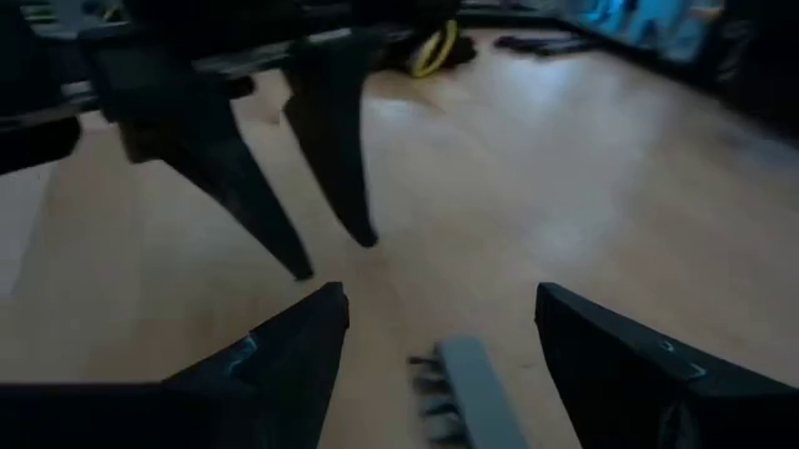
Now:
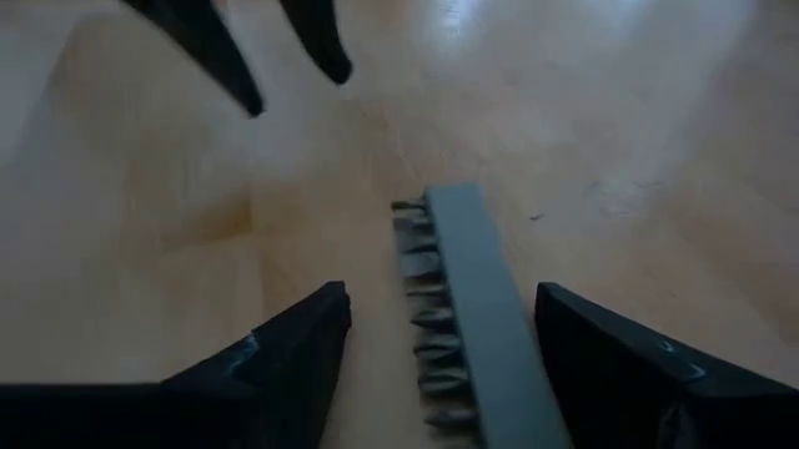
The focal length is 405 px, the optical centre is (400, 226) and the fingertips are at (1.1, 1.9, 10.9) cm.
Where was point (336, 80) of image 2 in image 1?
[364, 244]
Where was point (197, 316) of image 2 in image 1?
out of view
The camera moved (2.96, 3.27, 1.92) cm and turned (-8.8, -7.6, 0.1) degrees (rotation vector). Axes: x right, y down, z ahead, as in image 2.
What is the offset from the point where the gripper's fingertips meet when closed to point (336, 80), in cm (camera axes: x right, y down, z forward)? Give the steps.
In image 1: (364, 244)
Lens distortion: small
With the camera's turn undone = (364, 244) rotated by (8.8, 7.6, -0.1) degrees = (418, 182)
Parallax in y = 182 − 80 = 102 px
Pixels from centre = 182 − 226 = -44 px
Depth = (focal length × move down − pixels from centre × move ahead) ÷ parallax = (405 × 3.27 − (-44) × 1.92) ÷ 102 = (1324.35 − (-84.48)) ÷ 102 = 1408.83 ÷ 102 = 13.8 cm
Right of the camera = (x − centre x) × depth ÷ focal length = (336 − 400) × 13.8 ÷ 405 = -2.2 cm
Down from the camera = (y − centre y) × depth ÷ focal length = (80 − 226) × 13.8 ÷ 405 = -5.0 cm
From the fingertips = (right, down, depth) − fingertips = (-2.2, -5.0, 13.8) − (1.1, 1.9, 10.9) = (-3.3, -6.9, 2.9) cm
Between the fingers? no
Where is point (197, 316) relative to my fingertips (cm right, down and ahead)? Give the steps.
In image 1: out of view, so can't triangulate
Estimated depth ≈ 10.4 cm
Right of the camera = (x − centre x) × depth ÷ focal length = (197 − 400) × 10.4 ÷ 405 = -5.2 cm
Down from the camera = (y − centre y) × depth ÷ focal length = (316 − 226) × 10.4 ÷ 405 = 2.3 cm
From the fingertips = (right, down, depth) − fingertips = (-5.2, 2.3, 10.4) − (1.1, 1.9, 10.9) = (-6.3, 0.4, -0.5) cm
Between the fingers? no
